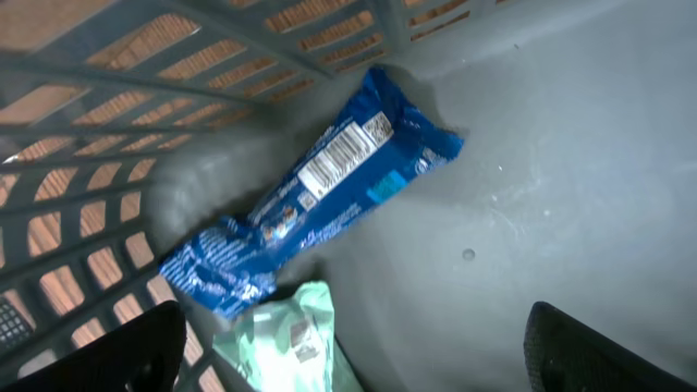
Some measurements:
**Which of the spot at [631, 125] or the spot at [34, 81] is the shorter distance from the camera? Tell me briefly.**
The spot at [34, 81] is closer.

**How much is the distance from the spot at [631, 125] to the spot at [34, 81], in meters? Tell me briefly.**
Straight line: 0.225m.

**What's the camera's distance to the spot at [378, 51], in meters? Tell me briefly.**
0.154m, roughly.

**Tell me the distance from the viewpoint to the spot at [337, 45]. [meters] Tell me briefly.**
Close to 0.130m.

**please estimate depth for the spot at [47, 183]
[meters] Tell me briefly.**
The spot at [47, 183] sits about 0.149m away.

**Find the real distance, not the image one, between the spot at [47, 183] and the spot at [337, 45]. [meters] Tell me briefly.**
Just about 0.135m.

